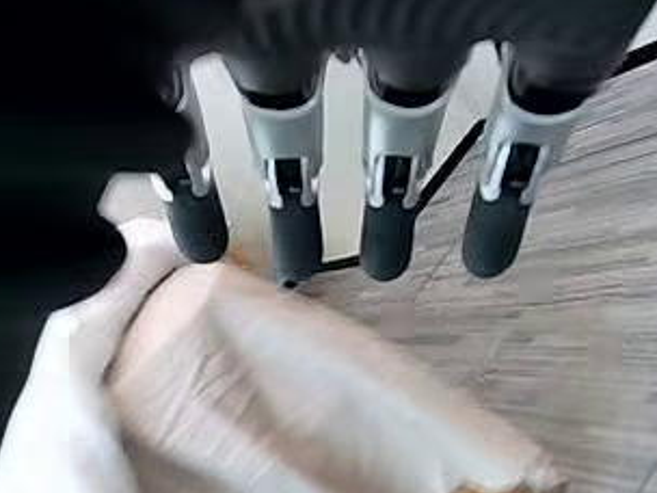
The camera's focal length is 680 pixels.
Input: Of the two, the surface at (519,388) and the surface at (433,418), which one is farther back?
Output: The surface at (519,388).
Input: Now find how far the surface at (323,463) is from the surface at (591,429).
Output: Estimated: 0.440 meters.
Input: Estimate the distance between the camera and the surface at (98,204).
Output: I'd estimate 0.067 meters.
